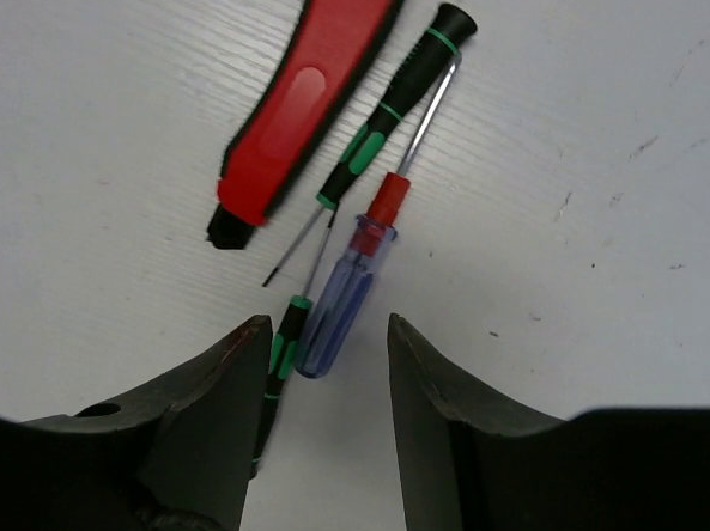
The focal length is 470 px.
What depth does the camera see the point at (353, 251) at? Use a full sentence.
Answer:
The distance from the camera to the point at (353, 251) is 21.8 cm.
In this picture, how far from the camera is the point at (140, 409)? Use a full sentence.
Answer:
Measured from the camera, the point at (140, 409) is 7.4 cm away.
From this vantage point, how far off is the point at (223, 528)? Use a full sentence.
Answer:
The point at (223, 528) lies at roughly 9.4 cm from the camera.
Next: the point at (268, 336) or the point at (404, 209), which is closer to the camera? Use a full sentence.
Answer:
Of the point at (268, 336) and the point at (404, 209), the one in front from the camera's view is the point at (268, 336).
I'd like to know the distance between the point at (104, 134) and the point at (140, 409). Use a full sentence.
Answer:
The straight-line distance between the point at (104, 134) and the point at (140, 409) is 18.6 cm.
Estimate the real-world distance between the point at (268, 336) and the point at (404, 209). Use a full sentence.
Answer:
The Euclidean distance from the point at (268, 336) to the point at (404, 209) measures 9.9 cm.
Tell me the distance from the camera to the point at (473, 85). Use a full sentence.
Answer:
Relative to the camera, the point at (473, 85) sits at a depth of 21.2 cm.
